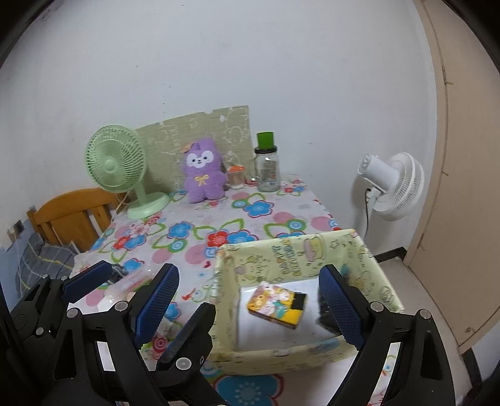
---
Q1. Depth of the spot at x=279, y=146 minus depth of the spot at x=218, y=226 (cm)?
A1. 20.6 centimetres.

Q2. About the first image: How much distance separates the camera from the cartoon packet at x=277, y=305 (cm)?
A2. 23.4 centimetres.

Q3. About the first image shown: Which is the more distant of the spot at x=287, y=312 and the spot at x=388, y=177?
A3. The spot at x=388, y=177.

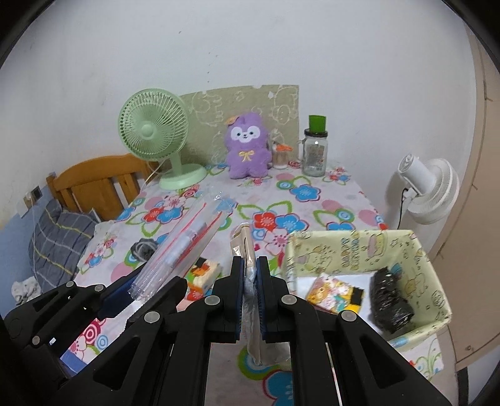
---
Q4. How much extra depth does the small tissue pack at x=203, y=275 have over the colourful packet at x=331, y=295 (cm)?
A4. 5.9 centimetres.

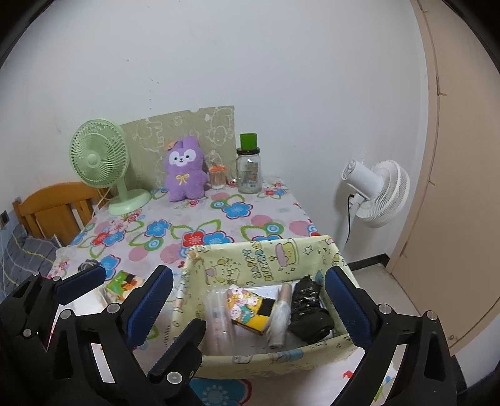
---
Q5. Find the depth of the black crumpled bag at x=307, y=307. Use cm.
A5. 22.3 centimetres.

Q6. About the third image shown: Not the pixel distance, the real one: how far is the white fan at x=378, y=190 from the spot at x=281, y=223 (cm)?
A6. 44.2 centimetres.

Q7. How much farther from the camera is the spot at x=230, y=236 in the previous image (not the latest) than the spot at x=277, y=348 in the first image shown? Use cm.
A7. 17.9 centimetres.

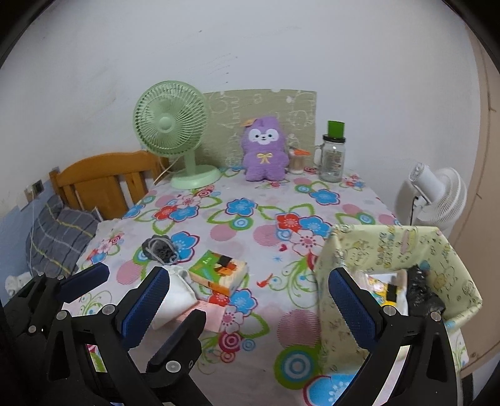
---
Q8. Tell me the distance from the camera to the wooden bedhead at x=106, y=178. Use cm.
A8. 72.3 centimetres.

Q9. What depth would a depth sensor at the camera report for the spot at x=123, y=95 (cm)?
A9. 54.9 centimetres.

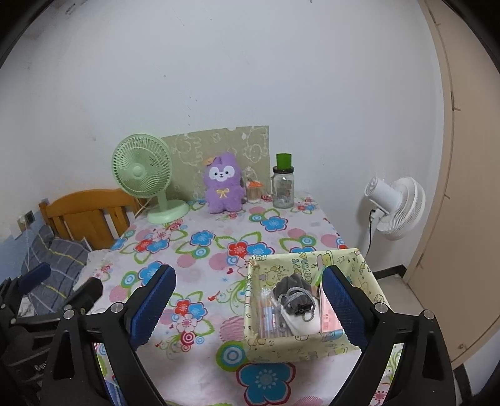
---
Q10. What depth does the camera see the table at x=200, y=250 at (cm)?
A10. 49.5 centimetres.

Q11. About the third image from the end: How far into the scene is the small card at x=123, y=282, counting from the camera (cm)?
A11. 27.4 centimetres.

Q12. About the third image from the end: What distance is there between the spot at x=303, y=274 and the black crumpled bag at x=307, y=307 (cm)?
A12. 6.1 centimetres.

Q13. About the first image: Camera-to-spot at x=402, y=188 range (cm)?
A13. 52.0 centimetres.

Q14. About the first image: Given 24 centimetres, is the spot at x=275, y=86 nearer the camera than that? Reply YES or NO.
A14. NO.

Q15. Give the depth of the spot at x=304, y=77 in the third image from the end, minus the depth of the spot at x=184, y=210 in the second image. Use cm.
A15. 8.3 centimetres.

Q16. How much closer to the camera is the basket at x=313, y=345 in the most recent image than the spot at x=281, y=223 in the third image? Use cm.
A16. 28.2 centimetres.

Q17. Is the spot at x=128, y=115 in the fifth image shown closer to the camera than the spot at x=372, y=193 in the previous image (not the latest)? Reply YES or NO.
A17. NO.

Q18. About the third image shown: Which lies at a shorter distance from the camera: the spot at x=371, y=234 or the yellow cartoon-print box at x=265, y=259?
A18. The yellow cartoon-print box at x=265, y=259.

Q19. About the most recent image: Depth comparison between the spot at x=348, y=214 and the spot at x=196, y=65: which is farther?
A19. The spot at x=348, y=214.

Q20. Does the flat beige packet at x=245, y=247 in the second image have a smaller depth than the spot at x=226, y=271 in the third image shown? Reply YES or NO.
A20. YES.

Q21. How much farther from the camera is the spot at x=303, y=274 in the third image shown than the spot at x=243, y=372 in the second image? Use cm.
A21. 9.8 centimetres.

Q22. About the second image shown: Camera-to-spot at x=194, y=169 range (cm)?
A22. 63.1 centimetres.

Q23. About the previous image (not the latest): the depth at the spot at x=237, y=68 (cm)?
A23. 51.0 centimetres.

